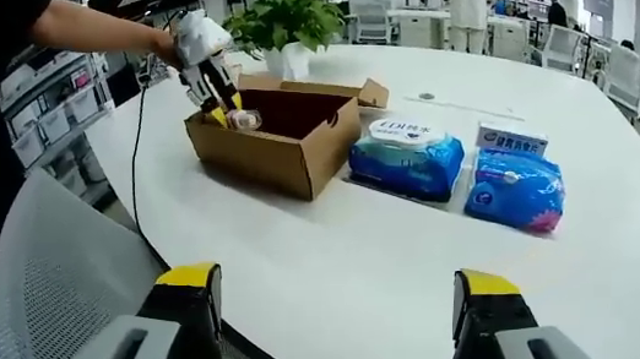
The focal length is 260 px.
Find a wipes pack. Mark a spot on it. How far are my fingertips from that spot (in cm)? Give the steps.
Where the fingertips would meet: pixel (359, 255), depth ≈ 12.8 cm
Wipes pack: pixel (405, 158), depth ≈ 32.2 cm
Ahead = object depth − fingertip depth = 32.2 − 12.8 = 19.4 cm
Right of the fingertips ≈ 7.4 cm
Down from the fingertips ≈ -4.5 cm
Straight-line distance = √(ahead² + right² + down²) = √(19.4² + 7.4² + (-4.5)²) = 21.2 cm
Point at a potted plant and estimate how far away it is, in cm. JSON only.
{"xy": [285, 25], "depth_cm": 69.6}
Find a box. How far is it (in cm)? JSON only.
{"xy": [296, 162], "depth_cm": 31.8}
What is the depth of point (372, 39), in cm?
328.4
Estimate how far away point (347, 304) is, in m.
0.218
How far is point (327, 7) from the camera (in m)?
0.742
